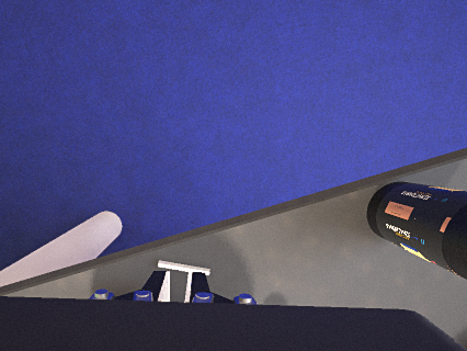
Where do I need to move, side to side and up and down, to be pointing at the bottle in mm?
Answer:
141 to the right and 20 up
How far is the driver bit from the end effector fingertips in mm?
Answer:
121
Does point (247, 250) lie on the left-hand or right-hand side of the gripper?
Answer:
right
Work out how much the end effector should move sideways and vertically to point at point (417, 302). Use mm.
Answer:
190 to the right and 65 down
